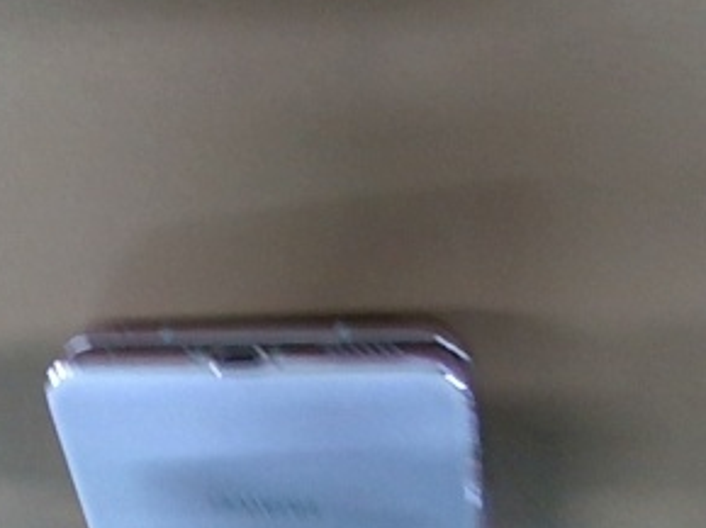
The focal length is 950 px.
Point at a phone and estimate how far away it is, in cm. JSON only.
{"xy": [276, 470], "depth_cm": 16.0}
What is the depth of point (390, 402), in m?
0.15
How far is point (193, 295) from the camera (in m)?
0.16
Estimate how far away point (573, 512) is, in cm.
17.3
